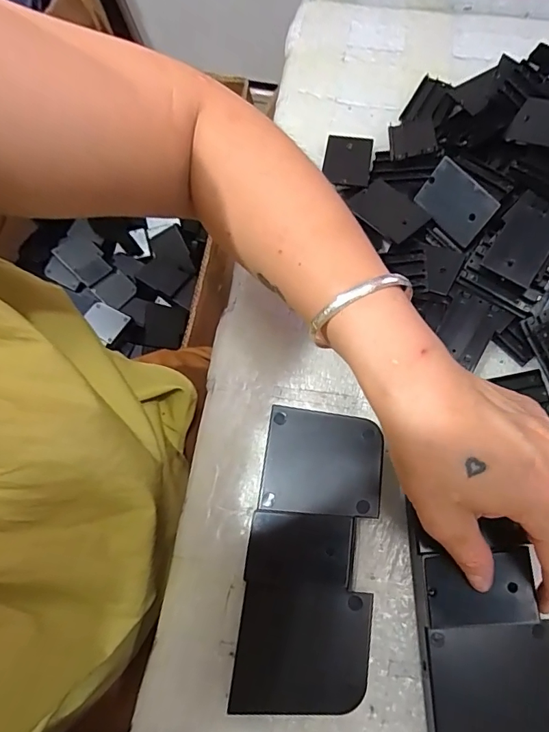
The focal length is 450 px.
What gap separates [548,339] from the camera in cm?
26.8

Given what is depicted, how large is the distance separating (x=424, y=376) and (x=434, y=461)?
0.119ft

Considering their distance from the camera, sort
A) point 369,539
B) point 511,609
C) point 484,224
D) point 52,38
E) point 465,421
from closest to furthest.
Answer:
point 465,421
point 511,609
point 52,38
point 369,539
point 484,224

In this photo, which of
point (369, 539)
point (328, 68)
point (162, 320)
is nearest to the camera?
point (369, 539)

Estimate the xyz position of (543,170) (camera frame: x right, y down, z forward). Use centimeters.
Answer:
(19.3, -13.8, 30.5)

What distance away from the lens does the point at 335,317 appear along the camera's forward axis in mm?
208

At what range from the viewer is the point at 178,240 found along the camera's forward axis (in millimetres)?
1060

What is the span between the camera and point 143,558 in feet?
0.93

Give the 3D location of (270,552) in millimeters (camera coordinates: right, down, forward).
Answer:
(0, 104, 244)

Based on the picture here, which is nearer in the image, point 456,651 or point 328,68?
point 456,651

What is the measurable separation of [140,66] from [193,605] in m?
0.28

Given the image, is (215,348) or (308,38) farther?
(308,38)

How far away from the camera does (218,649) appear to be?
25.8cm

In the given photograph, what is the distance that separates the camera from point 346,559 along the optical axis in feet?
0.77

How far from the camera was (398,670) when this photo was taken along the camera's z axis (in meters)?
0.23

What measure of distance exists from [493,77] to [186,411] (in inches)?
14.71

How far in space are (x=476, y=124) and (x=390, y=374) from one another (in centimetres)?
27.2

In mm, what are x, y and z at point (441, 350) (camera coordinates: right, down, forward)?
(77, -6, 197)

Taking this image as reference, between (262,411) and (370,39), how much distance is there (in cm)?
35.5

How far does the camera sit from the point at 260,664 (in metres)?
0.23

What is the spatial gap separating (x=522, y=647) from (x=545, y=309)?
21.4 centimetres

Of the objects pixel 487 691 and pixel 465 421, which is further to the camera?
pixel 487 691

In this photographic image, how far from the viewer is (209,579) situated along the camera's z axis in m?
0.28
